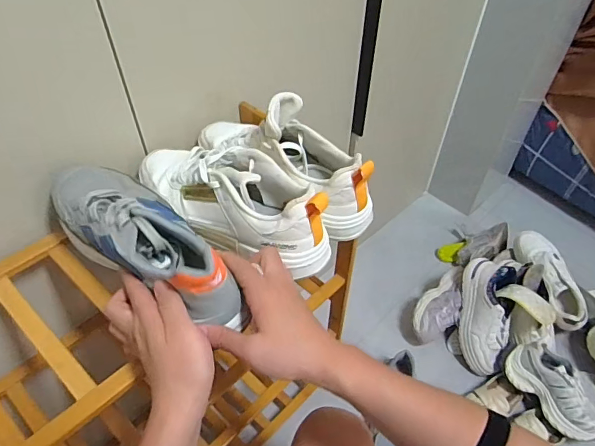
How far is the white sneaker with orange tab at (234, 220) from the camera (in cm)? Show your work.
Edges: (139, 166), (331, 247)
Real size parallel to the image plane: about 25.6 cm
Size in the image = sqrt((331 - 139)^2 + (247 - 166)^2) = 208 px
Focal length: about 440 px
Depth = focal length * real size / size in the image = 440 * 25.6 / 208 = 54.2 cm
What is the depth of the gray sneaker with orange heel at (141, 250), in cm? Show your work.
Edges: (50, 192), (248, 311)
Real size parallel to the image plane: about 24.5 cm
Size in the image = sqrt((248 - 50)^2 + (311 - 192)^2) = 231 px
Depth = focal length * real size / size in the image = 440 * 24.5 / 231 = 46.7 cm
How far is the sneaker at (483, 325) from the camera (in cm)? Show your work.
Edges: (495, 259), (480, 377)
Real size parallel to the image plane: about 30.8 cm
Size in the image = sqrt((495 - 480)^2 + (377 - 259)^2) = 119 px
Depth = focal length * real size / size in the image = 440 * 30.8 / 119 = 113.9 cm
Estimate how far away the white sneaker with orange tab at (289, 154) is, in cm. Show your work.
Edges: (208, 125), (362, 234)
Real size parallel to the image plane: about 25.0 cm
Size in the image = sqrt((362 - 208)^2 + (234 - 125)^2) = 189 px
Depth = focal length * real size / size in the image = 440 * 25.0 / 189 = 58.2 cm
